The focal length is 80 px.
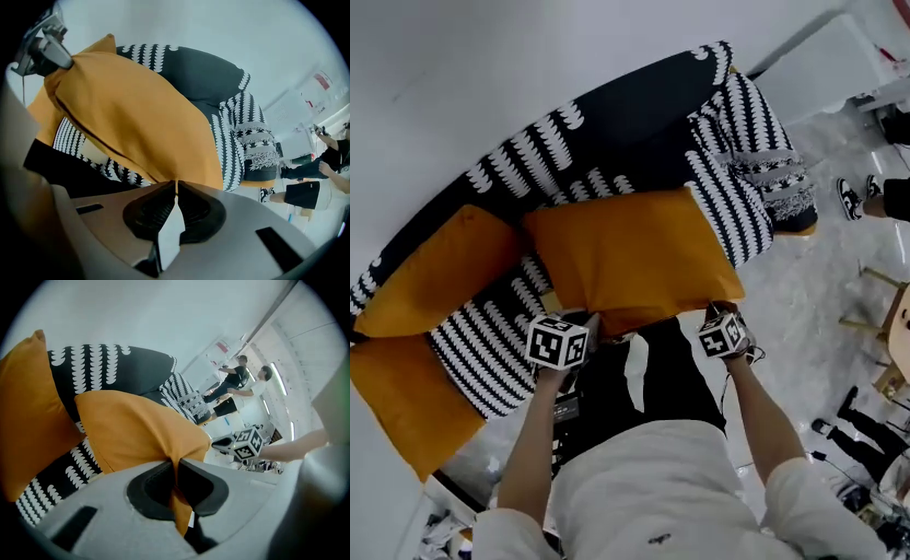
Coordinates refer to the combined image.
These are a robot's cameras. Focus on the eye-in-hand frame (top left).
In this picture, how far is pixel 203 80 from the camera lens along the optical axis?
41.9cm

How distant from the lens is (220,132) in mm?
447

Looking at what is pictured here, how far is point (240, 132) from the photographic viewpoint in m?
0.419

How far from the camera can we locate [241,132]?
16.18 inches

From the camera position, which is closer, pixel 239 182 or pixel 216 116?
pixel 239 182

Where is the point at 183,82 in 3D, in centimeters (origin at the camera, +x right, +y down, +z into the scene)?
(4.7, -34.7, 43.6)

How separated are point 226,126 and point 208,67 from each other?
37.0cm

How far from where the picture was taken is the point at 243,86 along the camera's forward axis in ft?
1.315

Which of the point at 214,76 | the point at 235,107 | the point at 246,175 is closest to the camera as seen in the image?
the point at 246,175

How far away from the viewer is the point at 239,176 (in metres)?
0.366

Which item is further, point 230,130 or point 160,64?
point 230,130

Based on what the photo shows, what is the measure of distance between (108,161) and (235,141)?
0.652 m

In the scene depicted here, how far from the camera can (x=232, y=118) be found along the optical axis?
0.495 metres

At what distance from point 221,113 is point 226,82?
21.3cm

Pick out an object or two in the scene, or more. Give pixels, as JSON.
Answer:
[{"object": "cushion", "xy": [142, 120]}]

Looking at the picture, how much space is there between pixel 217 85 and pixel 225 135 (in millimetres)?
311

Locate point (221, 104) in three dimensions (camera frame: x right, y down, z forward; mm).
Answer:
(335, -262, 530)

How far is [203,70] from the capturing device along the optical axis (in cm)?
37.5
